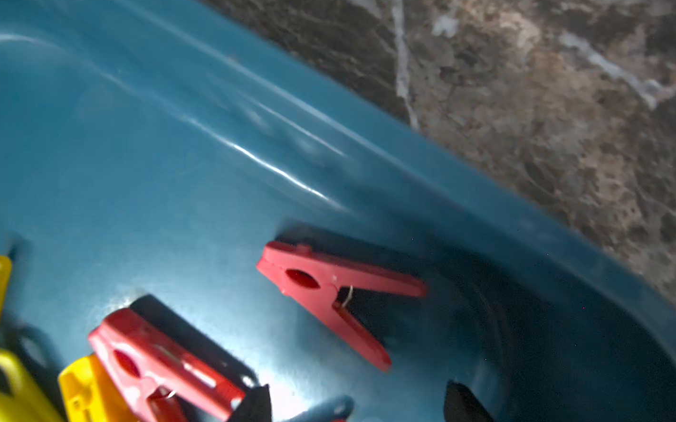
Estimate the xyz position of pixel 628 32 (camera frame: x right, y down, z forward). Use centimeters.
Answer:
(10.2, -5.9, 10.8)

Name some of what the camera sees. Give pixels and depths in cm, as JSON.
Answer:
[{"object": "lone red peg", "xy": [331, 301], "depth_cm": 10.5}]

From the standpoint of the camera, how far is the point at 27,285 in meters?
0.117

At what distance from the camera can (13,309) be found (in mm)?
118

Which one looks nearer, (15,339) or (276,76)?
(276,76)

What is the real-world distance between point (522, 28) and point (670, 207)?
3.24 inches

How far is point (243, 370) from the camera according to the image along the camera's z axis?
4.66 inches

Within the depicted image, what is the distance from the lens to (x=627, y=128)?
0.364ft

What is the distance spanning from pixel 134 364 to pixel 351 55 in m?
0.123

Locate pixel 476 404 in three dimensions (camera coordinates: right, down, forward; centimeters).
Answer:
(3.6, 4.7, 8.0)

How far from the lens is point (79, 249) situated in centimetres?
11.6

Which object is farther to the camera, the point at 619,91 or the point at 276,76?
the point at 619,91

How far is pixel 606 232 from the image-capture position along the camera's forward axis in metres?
0.114

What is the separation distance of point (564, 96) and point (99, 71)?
0.524 ft

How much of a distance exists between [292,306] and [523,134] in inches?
3.99

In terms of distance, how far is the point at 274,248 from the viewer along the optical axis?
10.4cm

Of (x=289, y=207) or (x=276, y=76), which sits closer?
(x=276, y=76)

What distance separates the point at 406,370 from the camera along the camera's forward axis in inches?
4.58
